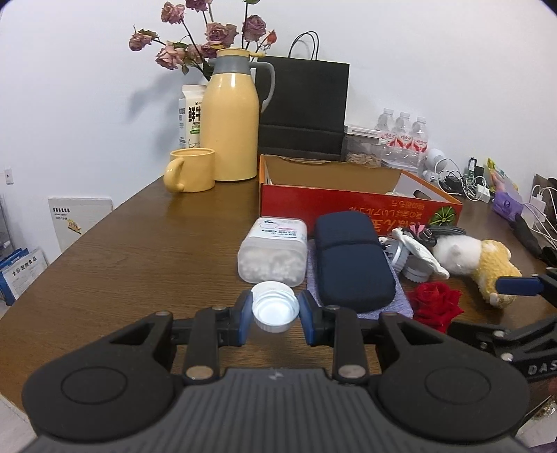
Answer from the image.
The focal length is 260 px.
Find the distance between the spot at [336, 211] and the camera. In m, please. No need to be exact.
0.34m
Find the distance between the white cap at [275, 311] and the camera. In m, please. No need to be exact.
0.13m
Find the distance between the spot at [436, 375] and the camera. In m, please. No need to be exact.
0.05m
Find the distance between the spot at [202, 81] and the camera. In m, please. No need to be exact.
0.70m
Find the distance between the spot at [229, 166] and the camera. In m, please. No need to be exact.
0.56m
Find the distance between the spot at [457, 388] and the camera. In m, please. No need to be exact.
0.04m
